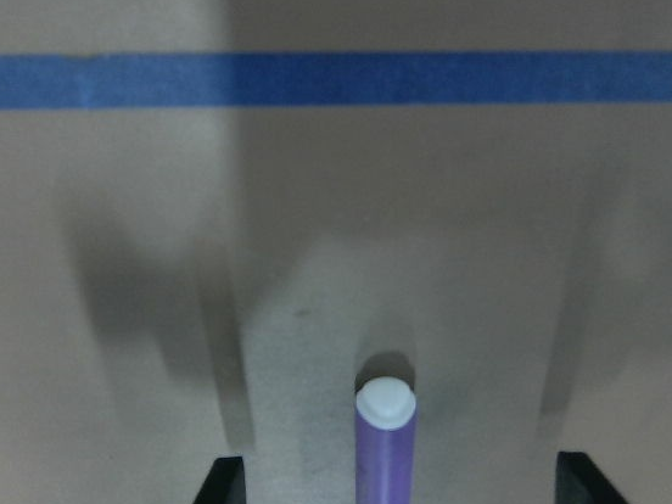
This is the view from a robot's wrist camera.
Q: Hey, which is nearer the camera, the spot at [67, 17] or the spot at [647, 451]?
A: That would be the spot at [67, 17].
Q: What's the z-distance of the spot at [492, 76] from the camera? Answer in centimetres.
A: Roughly 11.1 centimetres from the viewpoint.
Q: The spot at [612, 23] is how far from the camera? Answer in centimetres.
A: It's 10.7 centimetres away.
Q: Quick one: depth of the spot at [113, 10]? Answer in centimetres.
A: The camera is 10.2 centimetres from the spot at [113, 10].
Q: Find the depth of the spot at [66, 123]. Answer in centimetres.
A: It's 11.2 centimetres away.
